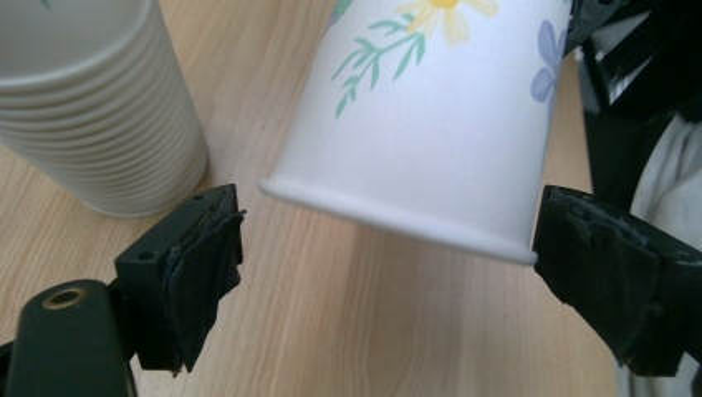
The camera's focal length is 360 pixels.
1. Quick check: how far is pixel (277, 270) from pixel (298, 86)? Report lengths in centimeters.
about 12.2 centimeters
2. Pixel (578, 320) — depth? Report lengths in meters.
about 0.204 meters
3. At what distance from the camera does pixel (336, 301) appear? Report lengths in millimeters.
about 186 millimeters
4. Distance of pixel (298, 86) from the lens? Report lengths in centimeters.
about 23.6 centimeters
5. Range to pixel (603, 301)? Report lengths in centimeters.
about 7.7 centimeters
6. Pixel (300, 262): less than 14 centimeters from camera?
no
